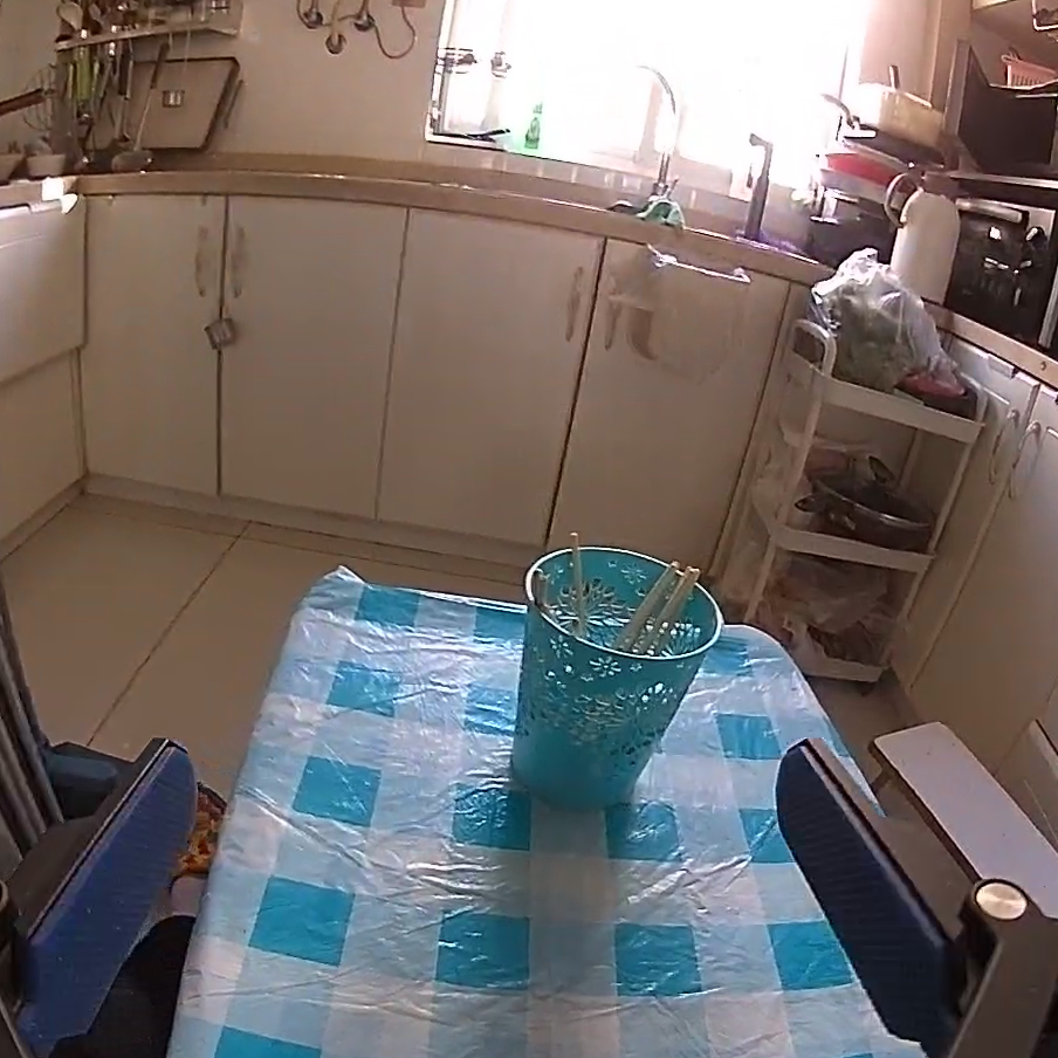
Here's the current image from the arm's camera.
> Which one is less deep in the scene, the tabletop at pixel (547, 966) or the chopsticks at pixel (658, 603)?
tabletop
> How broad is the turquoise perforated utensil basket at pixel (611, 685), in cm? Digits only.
11.4
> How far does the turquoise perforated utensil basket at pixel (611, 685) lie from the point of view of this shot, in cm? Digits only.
43.5
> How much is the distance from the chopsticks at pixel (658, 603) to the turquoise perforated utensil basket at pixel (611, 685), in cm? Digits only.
9.4
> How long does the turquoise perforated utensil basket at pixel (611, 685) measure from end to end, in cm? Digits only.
19.1
